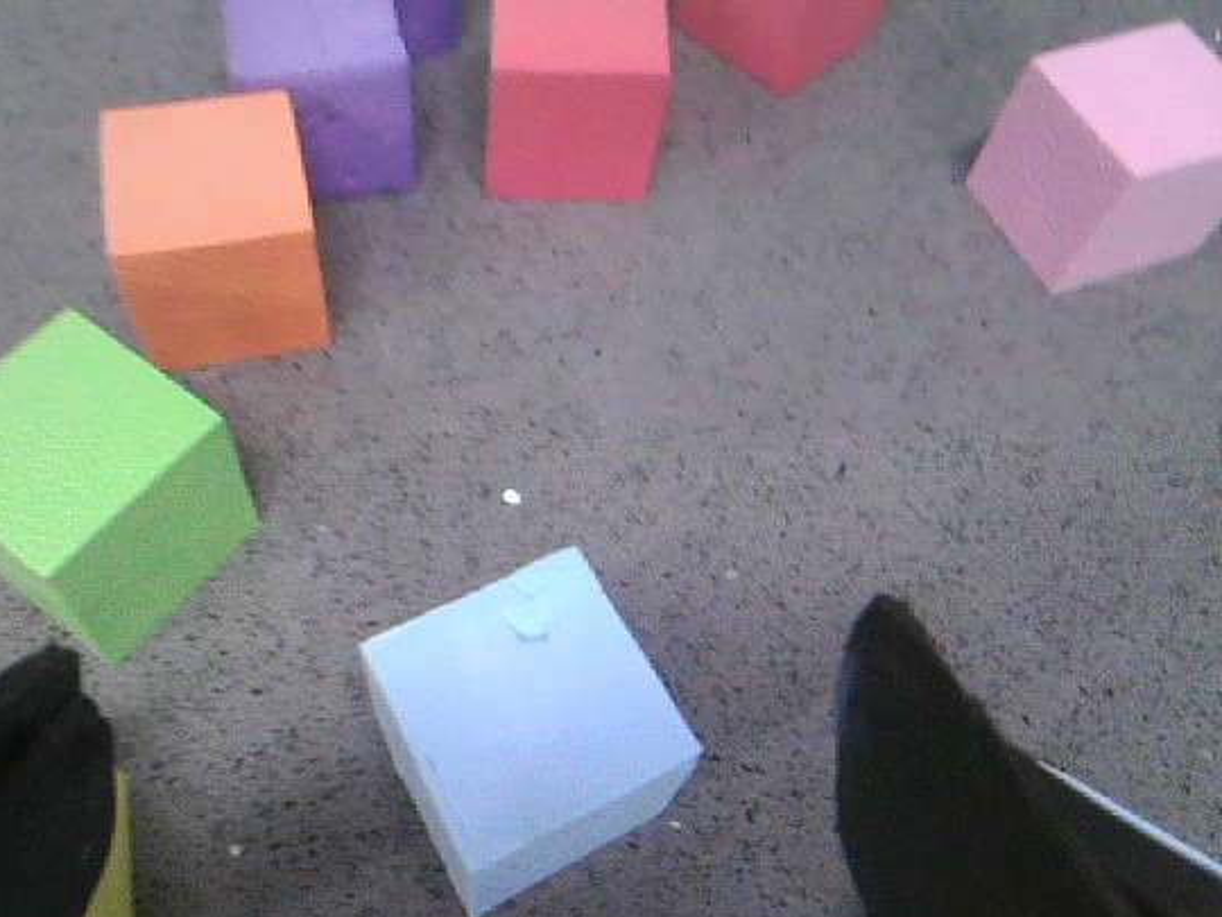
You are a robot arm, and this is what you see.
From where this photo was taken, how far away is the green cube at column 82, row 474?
0.283 meters.
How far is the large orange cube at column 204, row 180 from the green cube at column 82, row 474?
0.106 meters.
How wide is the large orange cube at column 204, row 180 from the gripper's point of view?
0.060 meters.
